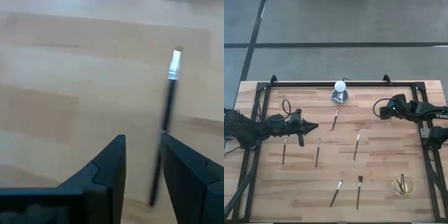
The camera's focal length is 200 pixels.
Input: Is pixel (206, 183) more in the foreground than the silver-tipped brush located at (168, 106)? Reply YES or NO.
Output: YES
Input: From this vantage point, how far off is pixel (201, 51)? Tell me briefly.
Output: Roughly 18.9 centimetres from the viewpoint.
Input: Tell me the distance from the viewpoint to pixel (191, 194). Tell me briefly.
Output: About 6.7 centimetres.
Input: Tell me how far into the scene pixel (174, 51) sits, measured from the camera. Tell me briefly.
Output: That's 19.4 centimetres.
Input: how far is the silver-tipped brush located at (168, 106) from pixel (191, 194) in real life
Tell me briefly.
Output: That's roughly 11.8 centimetres.
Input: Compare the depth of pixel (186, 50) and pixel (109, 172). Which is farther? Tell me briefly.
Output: Pixel (186, 50) sits farther back.
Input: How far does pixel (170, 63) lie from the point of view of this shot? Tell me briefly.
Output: It's about 19.1 centimetres away.
